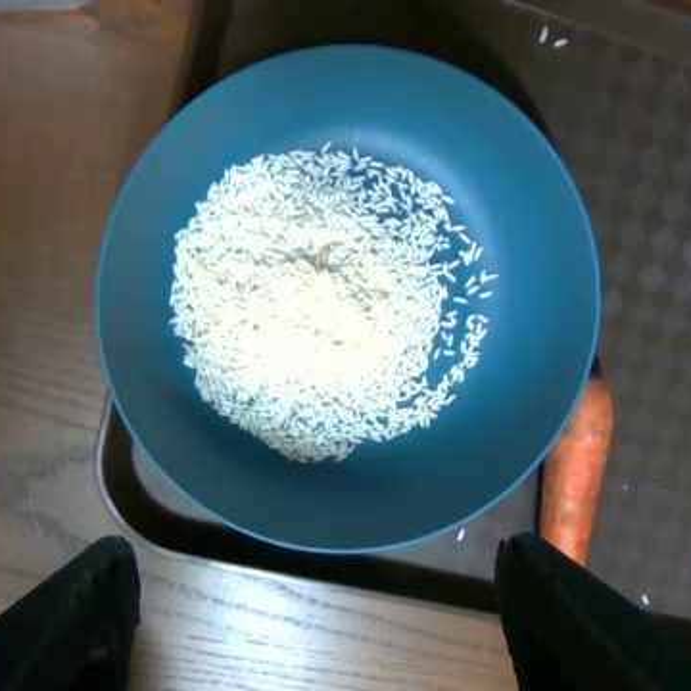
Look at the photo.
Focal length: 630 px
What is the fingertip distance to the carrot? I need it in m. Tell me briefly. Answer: Around 0.233 m to the carrot.
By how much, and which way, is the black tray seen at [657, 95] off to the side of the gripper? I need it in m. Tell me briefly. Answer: Approximately 0.159 m to the right.
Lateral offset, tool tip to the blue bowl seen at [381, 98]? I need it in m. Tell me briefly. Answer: Should be 0.026 m to the right.
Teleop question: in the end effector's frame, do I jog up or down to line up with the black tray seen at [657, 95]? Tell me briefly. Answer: Go up.
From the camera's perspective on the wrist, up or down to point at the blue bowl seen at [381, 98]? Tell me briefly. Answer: Nudge it up.
